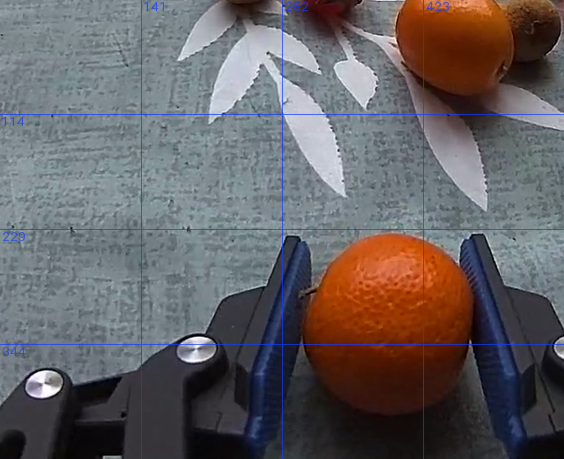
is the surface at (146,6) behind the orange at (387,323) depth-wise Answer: yes
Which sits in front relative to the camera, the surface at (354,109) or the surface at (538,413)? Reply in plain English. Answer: In the comparison between the surface at (354,109) and the surface at (538,413), the closer to the camera is the surface at (538,413).
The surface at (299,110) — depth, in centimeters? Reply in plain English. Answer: Measured from the camera, the surface at (299,110) is 16.1 centimetres away.
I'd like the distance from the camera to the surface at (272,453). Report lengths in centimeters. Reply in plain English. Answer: The depth of the surface at (272,453) is 11.2 centimetres.
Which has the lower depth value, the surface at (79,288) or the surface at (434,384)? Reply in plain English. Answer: In this photo, of the surface at (79,288) and the surface at (434,384), the one closer to the camera is the surface at (434,384).
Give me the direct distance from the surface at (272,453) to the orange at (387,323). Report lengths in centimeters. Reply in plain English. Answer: In the real scene, the surface at (272,453) and the orange at (387,323) are separated by 4.5 centimetres, point to point.
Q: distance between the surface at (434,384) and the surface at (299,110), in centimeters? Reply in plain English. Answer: distance from the surface at (434,384) to the surface at (299,110) is roughly 9.7 centimetres
